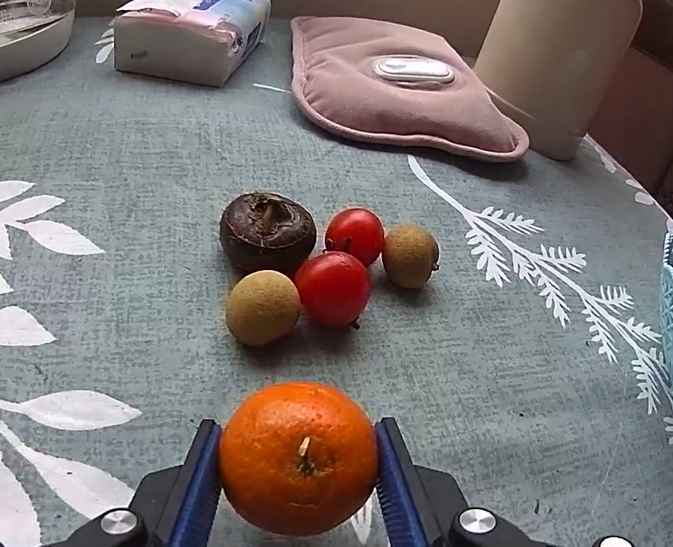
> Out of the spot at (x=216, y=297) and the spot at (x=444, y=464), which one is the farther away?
the spot at (x=216, y=297)
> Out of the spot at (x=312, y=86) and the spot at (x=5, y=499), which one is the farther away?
the spot at (x=312, y=86)
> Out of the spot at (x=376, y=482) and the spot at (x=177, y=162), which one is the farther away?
the spot at (x=177, y=162)
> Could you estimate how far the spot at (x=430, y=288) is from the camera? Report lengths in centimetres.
Roughly 21.9 cm from the viewpoint.
